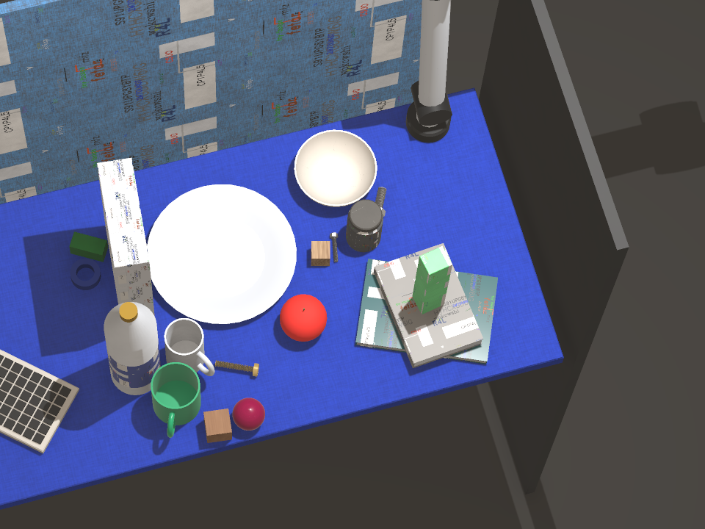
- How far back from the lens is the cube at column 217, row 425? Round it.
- 14 ft
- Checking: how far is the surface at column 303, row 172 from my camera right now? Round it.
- 15 ft
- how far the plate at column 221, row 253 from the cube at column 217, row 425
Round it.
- 1 ft
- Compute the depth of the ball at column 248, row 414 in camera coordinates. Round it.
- 14 ft
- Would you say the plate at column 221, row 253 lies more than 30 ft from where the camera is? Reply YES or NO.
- NO
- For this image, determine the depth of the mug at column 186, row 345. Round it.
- 15 ft
